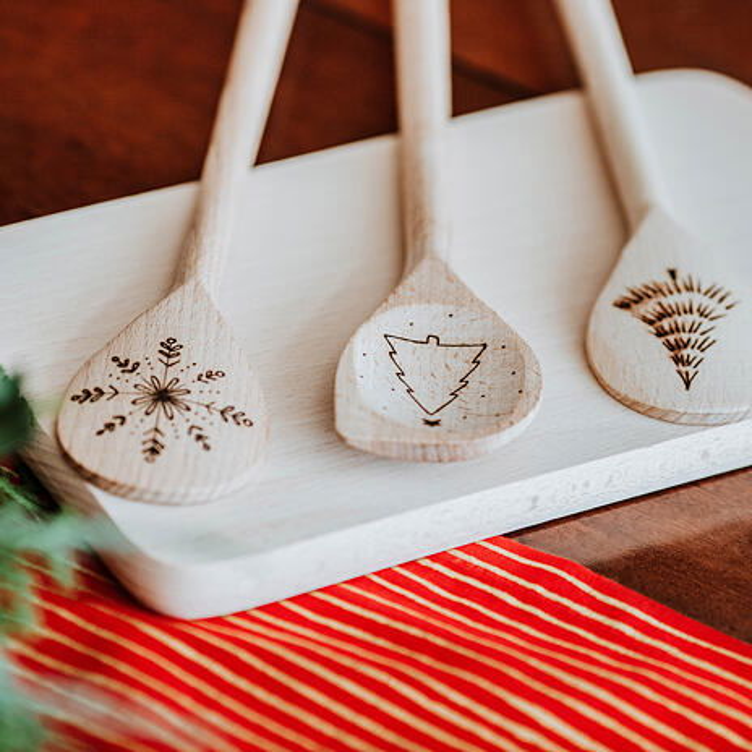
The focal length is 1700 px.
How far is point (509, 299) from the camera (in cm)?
54.8
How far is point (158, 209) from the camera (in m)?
0.577
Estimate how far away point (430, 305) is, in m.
0.522
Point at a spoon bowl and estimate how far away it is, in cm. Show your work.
Pixel: (167, 407)
Opposite edges: (106, 490), (226, 323)
Apparent size = √((226 - 106)² + (490 - 323)²) = 206 px
True size ≈ 5.9 cm
Depth = focal length · true size / apparent size = 1700 · 5.9 / 206 = 48.7 cm
